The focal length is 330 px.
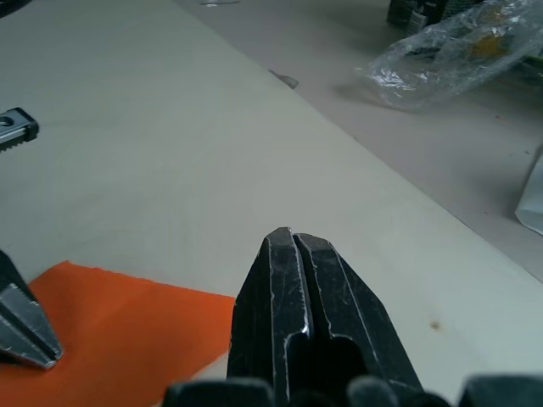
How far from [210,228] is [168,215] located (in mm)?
24

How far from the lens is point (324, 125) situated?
244 mm

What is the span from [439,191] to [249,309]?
0.557 feet

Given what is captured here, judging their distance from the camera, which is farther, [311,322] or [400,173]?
[400,173]

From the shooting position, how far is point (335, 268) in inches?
2.88

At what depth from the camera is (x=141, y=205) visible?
0.575ft

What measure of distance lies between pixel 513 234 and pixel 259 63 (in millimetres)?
259

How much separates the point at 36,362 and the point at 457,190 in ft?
0.723

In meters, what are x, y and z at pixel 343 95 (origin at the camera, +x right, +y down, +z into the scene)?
(0.060, -0.089, 0.279)

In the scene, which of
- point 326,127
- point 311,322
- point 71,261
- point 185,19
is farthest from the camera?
point 185,19

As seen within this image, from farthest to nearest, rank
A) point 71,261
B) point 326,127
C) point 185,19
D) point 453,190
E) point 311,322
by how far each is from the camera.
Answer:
point 185,19 > point 326,127 > point 453,190 > point 71,261 > point 311,322

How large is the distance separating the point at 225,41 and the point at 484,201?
12.06 inches

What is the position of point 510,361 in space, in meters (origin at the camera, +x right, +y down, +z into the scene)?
(0.091, 0.061, 0.125)

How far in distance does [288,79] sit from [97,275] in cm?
23.1

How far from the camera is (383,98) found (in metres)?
0.272

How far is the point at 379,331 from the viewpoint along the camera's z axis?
6.1cm

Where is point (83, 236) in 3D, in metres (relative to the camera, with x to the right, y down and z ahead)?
(-0.091, 0.017, 0.158)

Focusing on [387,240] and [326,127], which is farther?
[326,127]

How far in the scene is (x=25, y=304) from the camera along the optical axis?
112 mm

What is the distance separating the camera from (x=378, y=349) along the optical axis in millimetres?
58

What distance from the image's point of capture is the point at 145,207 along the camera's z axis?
175 mm

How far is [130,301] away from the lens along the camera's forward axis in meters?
0.135
